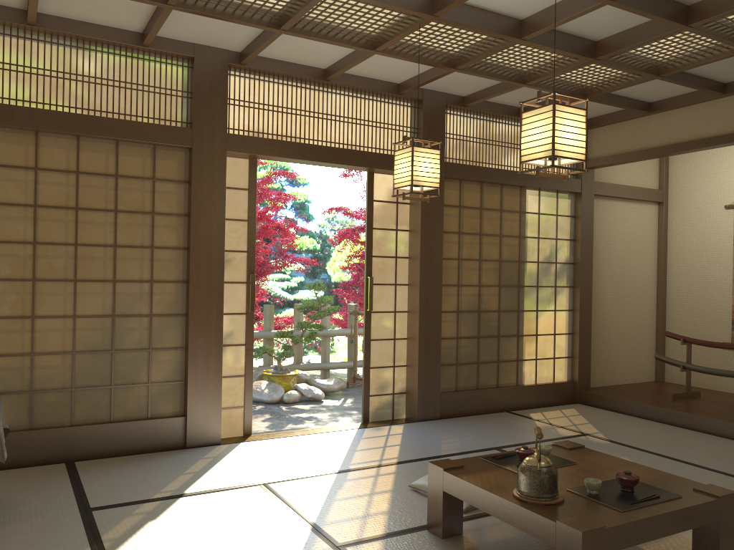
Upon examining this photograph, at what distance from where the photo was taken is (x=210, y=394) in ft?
15.7

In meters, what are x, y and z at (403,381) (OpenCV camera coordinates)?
(0.34, 0.98, 5.87)

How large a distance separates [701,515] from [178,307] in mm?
3570

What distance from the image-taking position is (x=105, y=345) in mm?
4496

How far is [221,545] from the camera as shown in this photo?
3.02 m

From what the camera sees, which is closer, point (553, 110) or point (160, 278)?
point (553, 110)

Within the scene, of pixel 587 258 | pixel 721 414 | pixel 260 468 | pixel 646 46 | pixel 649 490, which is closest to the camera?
pixel 649 490

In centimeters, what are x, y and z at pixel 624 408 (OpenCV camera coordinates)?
(252, 131, 622)

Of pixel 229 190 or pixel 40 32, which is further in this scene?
pixel 229 190

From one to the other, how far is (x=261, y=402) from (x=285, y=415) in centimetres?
67

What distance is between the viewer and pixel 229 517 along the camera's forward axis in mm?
3366

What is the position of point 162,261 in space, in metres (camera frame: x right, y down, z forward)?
(-1.51, -0.10, 4.68)

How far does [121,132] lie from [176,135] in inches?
15.0

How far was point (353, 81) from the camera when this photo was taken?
5.36 m

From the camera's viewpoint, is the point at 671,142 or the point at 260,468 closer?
the point at 260,468

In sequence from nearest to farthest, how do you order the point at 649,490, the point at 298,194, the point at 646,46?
the point at 649,490, the point at 646,46, the point at 298,194

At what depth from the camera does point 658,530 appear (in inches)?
102

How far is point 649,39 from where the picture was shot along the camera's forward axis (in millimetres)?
4228

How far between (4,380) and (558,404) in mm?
5046

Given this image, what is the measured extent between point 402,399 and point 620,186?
136 inches

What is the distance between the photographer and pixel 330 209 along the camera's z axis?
985 centimetres

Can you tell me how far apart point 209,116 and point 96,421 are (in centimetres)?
235

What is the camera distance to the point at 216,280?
479cm
